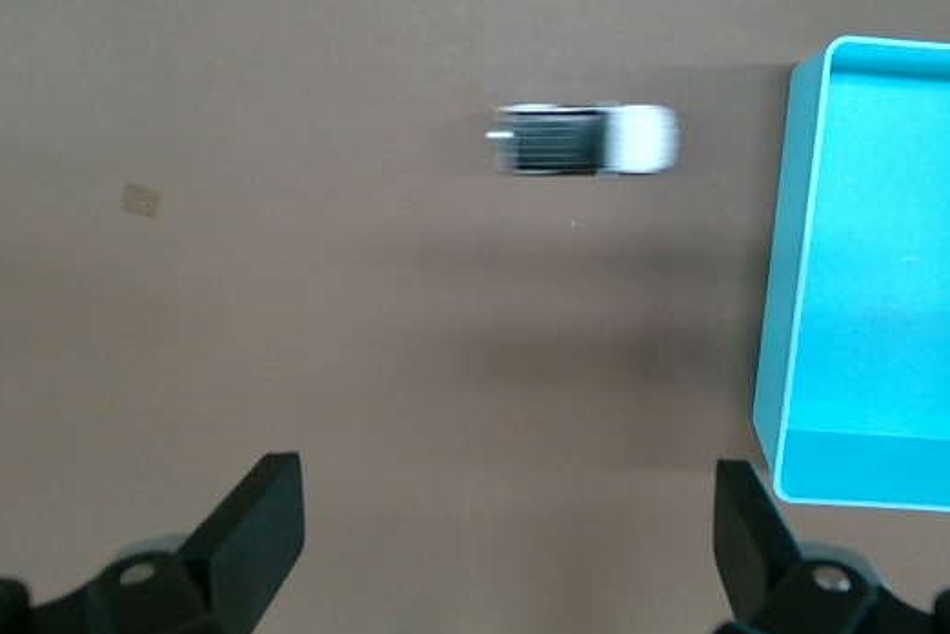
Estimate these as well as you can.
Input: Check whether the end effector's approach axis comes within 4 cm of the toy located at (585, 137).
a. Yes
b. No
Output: b. No
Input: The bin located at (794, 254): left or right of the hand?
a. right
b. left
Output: a. right
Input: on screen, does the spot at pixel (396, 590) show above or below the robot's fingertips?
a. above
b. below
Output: b. below
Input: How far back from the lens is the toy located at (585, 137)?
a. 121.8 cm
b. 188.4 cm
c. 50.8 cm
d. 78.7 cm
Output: c. 50.8 cm
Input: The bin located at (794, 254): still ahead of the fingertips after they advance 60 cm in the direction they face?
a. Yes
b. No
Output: b. No
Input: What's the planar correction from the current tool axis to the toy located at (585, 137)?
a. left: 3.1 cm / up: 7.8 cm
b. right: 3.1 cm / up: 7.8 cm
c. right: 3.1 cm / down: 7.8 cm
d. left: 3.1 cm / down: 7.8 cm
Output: b. right: 3.1 cm / up: 7.8 cm
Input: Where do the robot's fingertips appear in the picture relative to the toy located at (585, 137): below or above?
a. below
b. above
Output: a. below
